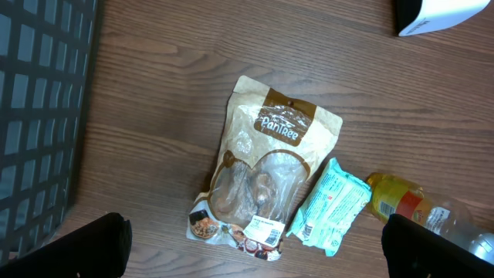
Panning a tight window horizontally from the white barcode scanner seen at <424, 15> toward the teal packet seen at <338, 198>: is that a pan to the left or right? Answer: left
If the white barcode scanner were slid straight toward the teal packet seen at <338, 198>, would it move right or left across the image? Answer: left
